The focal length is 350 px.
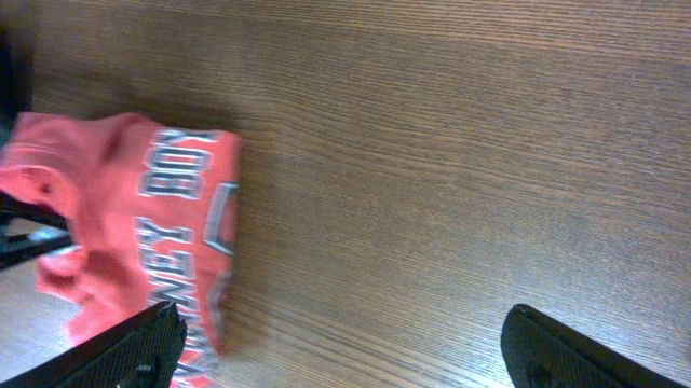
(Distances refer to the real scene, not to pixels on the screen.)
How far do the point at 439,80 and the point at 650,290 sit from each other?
20.2 cm

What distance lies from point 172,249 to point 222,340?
10.5 cm

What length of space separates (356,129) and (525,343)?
0.214 m

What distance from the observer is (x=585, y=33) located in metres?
0.231

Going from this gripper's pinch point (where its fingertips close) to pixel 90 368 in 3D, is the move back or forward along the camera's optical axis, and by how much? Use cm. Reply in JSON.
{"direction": "back", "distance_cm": 3.3}

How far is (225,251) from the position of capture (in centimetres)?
30.5

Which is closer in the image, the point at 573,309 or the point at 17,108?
the point at 573,309

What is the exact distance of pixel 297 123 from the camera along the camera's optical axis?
0.952 feet

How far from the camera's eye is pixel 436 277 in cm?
27.0

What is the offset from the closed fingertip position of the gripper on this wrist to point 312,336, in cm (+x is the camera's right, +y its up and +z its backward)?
(-2.6, -9.0, -20.9)

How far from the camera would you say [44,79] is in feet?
1.184

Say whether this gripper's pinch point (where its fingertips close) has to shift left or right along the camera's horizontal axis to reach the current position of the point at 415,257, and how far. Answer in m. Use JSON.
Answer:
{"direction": "right", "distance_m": 0.057}

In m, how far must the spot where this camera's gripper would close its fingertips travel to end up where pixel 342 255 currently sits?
0.196

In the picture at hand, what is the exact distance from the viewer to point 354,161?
11.03 inches

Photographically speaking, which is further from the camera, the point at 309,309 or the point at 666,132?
the point at 309,309

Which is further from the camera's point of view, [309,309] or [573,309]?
[309,309]

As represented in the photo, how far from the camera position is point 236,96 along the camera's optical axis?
0.303 m

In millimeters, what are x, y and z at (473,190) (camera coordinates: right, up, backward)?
(97, 2, -258)

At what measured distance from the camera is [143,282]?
0.305 m

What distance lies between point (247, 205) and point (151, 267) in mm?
96

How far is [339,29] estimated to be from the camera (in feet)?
0.899

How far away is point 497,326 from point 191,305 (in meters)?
0.247

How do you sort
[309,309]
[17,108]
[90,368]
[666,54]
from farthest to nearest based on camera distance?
[17,108]
[309,309]
[666,54]
[90,368]

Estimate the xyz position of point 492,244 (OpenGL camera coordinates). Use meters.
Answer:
(0.111, -0.038, -0.257)

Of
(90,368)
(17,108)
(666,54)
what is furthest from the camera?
(17,108)

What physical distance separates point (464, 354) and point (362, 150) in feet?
0.582

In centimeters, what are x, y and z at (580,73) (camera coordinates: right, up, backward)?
(16.0, 8.0, -23.3)
